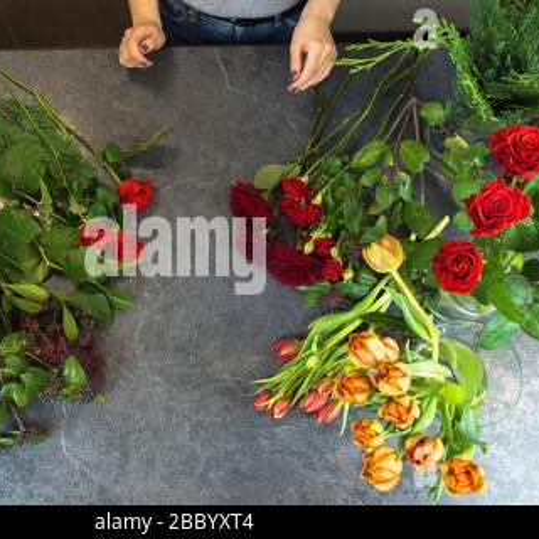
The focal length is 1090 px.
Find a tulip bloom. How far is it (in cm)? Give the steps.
Pixel: (371, 349)
Endpoints: (349, 349), (398, 351)
Span in the image = sqrt((398 - 349)**2 + (351 - 349)**2) = 49 px
True span ~ 6.1 cm
Distance from the camera = focal length * true span / span in the image = 1090 * 6.1 / 49 = 135.7 cm
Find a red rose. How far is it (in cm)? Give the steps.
Pixel: (496, 208)
Endpoints: (470, 218), (526, 196)
Span in the image = sqrt((526 - 470)**2 + (218 - 196)**2) = 60 px
True span ~ 7.2 cm
Distance from the camera = focal length * true span / span in the image = 1090 * 7.2 / 60 = 130.8 cm
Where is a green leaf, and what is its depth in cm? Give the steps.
Pixel: (464, 368)
Endpoints: (447, 339), (479, 394)
Span in the image = sqrt((479 - 447)**2 + (394 - 339)**2) = 64 px
True span ~ 8.7 cm
Distance from the camera = focal length * true span / span in the image = 1090 * 8.7 / 64 = 148.2 cm
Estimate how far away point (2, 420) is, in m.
1.628
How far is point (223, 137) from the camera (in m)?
1.712
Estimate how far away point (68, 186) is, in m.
1.609
